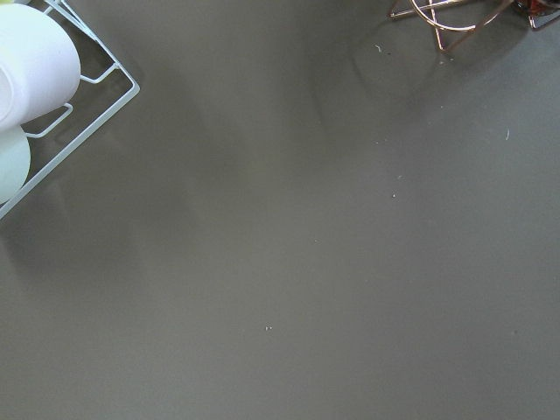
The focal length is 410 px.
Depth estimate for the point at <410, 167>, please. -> The depth is 0.386m.
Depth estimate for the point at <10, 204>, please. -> The depth is 0.379m.
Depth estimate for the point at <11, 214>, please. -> The depth is 0.386m.
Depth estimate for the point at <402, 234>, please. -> The depth is 0.390m.
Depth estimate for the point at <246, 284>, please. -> The depth is 0.392m.
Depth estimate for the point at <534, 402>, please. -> The depth is 0.403m.
